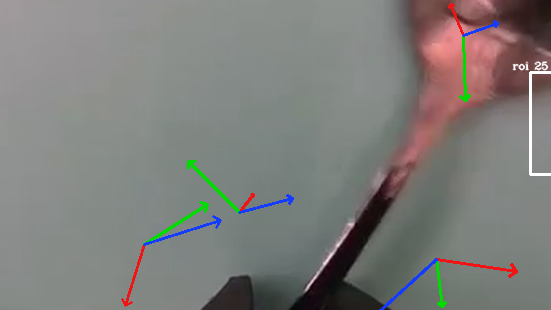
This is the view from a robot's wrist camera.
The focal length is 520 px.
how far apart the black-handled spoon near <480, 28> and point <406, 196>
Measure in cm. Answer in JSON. {"answer_cm": 2.9}
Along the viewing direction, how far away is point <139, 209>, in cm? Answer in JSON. {"answer_cm": 9.4}
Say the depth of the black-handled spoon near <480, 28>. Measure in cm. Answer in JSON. {"answer_cm": 8.2}
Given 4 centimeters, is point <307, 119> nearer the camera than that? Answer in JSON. {"answer": false}
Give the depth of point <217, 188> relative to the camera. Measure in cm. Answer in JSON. {"answer_cm": 9.2}
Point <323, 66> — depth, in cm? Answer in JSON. {"answer_cm": 8.6}
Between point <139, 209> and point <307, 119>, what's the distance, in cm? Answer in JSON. {"answer_cm": 3.5}
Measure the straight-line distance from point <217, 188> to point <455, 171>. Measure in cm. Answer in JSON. {"answer_cm": 4.0}
